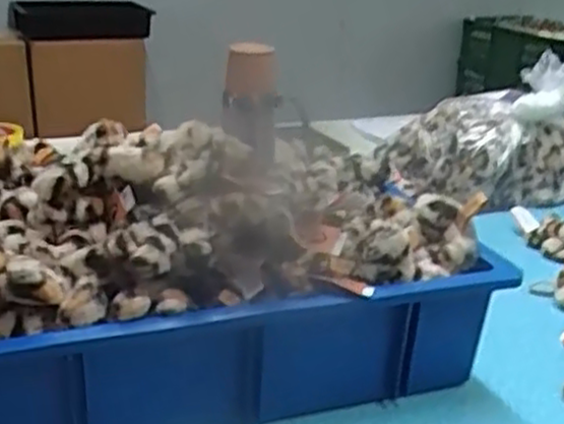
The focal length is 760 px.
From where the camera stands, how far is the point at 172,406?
20.87 inches

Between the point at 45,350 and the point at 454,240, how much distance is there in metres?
0.339

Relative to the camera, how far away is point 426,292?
571 millimetres

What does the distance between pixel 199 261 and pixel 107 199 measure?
0.306ft

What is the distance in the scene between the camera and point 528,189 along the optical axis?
105.5 cm

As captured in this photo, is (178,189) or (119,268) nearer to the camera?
(119,268)

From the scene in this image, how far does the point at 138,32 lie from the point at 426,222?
226.6 centimetres

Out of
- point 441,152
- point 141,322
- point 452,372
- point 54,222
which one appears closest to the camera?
point 141,322

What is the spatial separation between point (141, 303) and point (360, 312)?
0.161 metres

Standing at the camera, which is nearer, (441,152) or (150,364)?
(150,364)

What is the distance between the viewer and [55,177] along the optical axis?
0.546m

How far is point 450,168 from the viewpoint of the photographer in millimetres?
1060

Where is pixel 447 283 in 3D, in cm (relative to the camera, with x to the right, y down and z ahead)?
(12.6, 5.5, 58.1)

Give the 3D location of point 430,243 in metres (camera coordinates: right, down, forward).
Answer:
(0.127, 0.027, 0.654)

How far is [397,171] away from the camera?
1.113 m

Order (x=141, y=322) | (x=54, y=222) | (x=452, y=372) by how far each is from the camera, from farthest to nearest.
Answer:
(x=452, y=372), (x=54, y=222), (x=141, y=322)

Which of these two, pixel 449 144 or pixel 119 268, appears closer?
pixel 119 268

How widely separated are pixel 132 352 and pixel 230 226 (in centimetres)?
11.9

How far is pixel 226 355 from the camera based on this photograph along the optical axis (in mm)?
522

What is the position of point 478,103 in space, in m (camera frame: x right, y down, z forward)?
(0.276, -0.152, 1.094)

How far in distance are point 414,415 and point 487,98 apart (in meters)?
0.618

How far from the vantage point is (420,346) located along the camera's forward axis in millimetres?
599

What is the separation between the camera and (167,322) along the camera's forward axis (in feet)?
1.657
